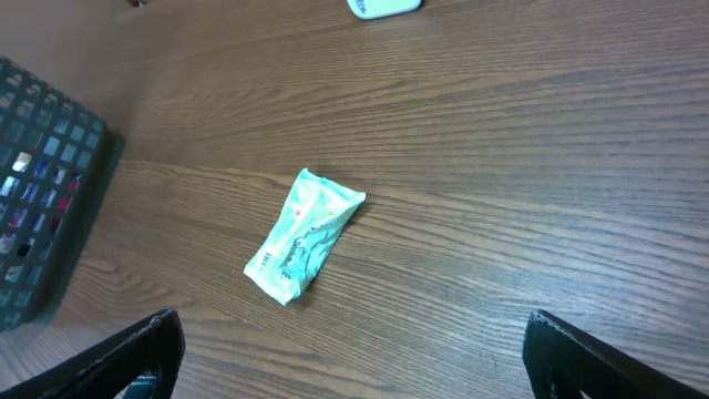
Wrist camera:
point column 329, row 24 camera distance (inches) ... 18.5
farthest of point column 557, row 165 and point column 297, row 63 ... point column 297, row 63
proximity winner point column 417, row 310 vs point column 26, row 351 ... point column 417, row 310
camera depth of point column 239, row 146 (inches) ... 18.5
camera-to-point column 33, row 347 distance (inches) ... 21.4
